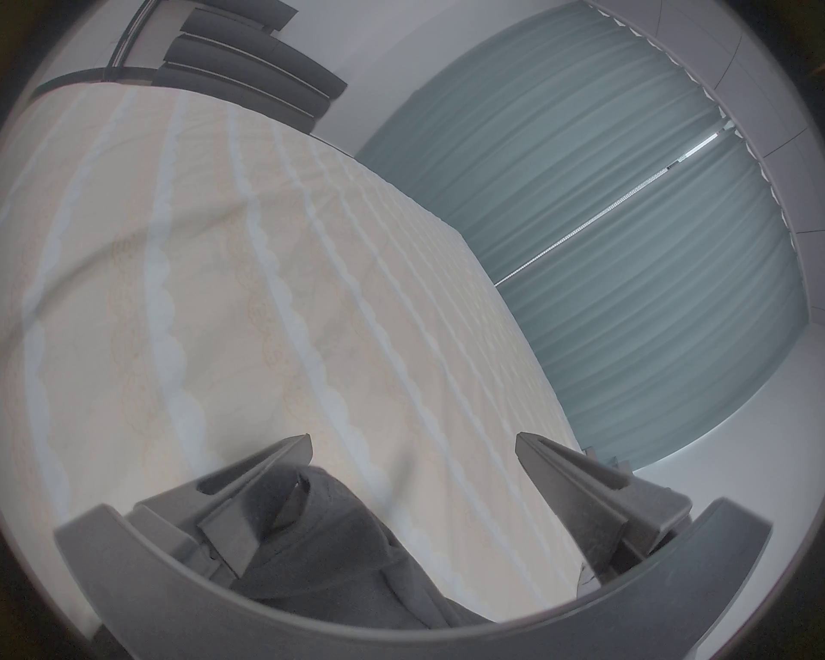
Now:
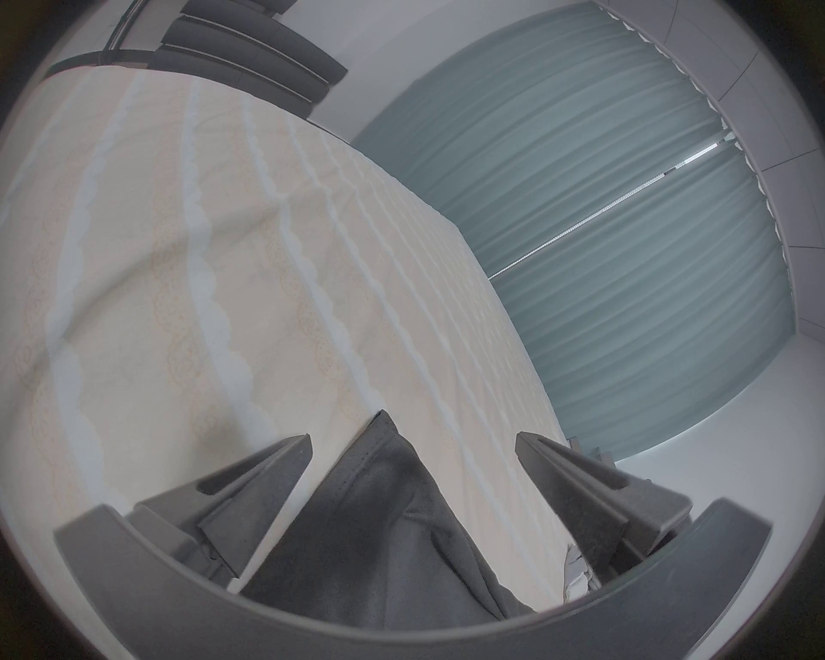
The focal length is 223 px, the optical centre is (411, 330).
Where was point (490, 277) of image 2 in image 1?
[497, 283]
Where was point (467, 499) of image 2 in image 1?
[451, 521]
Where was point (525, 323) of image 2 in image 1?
[535, 330]
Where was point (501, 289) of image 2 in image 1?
[509, 295]
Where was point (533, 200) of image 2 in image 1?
[537, 203]
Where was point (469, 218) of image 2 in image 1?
[474, 225]
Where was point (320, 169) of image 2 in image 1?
[303, 171]
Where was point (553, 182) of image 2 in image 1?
[557, 183]
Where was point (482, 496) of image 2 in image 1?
[472, 517]
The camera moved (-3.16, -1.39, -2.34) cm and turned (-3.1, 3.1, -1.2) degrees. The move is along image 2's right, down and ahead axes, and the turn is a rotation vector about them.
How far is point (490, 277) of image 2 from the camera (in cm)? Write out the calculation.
In image 1: (497, 283)
Lens distortion: small
Without the rotation = (497, 283) rotated by (3.1, -3.1, 1.2) degrees = (485, 273)
Disparity in x = 485 − 490 = -5 px, too small to triangulate
Depth by eye ≈ 132.8 cm
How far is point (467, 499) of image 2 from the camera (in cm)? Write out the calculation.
In image 1: (451, 521)
Lens distortion: too large to triangulate
Depth by eye ≈ 17.4 cm
